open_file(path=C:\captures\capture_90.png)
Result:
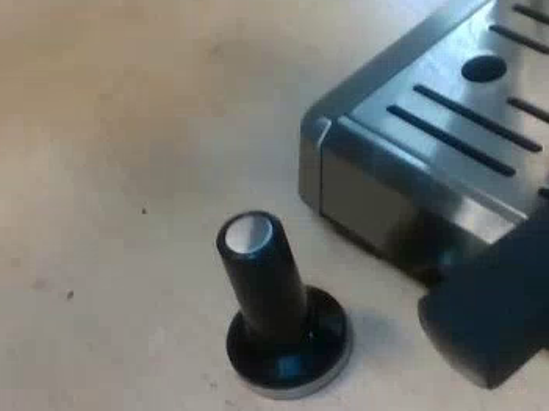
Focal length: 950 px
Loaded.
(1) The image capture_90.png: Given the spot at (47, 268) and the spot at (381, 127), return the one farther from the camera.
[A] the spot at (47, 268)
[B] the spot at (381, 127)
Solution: [A]
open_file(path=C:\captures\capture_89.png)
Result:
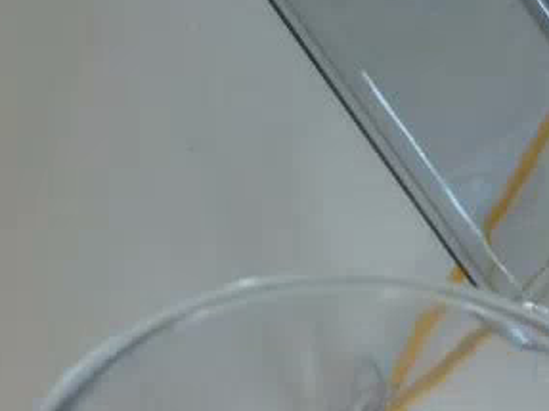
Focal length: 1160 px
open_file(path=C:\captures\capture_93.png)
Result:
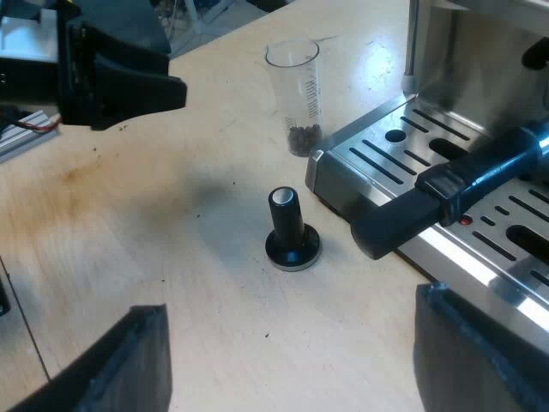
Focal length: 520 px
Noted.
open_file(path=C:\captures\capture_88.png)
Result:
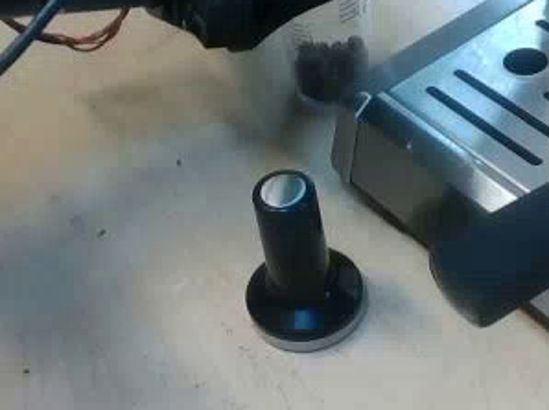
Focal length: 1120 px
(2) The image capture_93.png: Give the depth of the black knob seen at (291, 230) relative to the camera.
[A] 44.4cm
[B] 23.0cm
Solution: [A]
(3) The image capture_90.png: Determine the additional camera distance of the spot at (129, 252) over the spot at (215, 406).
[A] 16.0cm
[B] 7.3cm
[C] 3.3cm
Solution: [B]
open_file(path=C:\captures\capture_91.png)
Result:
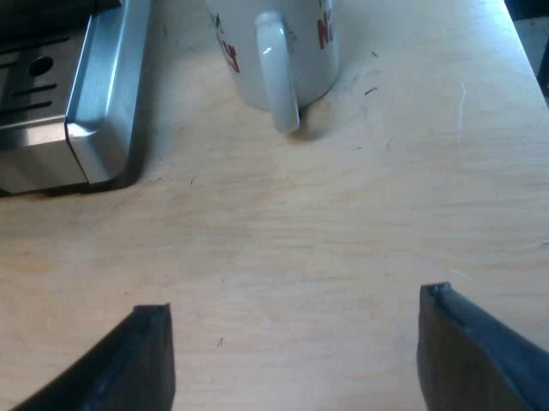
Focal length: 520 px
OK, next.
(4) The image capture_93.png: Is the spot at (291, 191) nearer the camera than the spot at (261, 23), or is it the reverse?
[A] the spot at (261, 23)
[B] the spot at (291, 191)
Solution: [B]
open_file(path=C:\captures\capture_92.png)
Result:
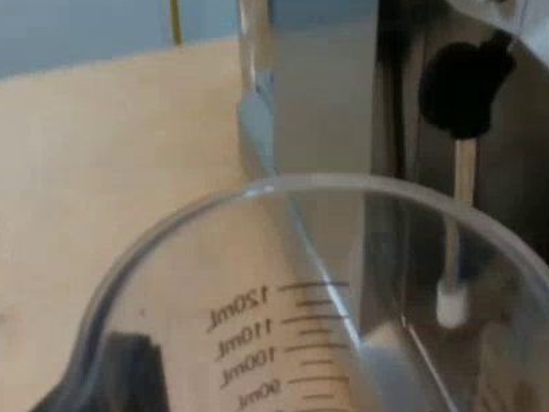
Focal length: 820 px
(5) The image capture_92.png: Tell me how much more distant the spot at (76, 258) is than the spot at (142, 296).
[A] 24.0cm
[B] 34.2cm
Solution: [B]
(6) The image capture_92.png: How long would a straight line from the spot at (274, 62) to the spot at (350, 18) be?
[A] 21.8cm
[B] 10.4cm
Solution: [B]
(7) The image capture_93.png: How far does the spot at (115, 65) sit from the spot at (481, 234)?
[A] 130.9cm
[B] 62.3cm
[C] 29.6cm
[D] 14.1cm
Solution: [C]
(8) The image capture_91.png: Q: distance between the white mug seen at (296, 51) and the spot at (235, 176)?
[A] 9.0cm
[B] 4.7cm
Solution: [A]
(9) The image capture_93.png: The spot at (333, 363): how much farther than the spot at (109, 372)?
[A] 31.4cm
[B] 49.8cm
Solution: [A]
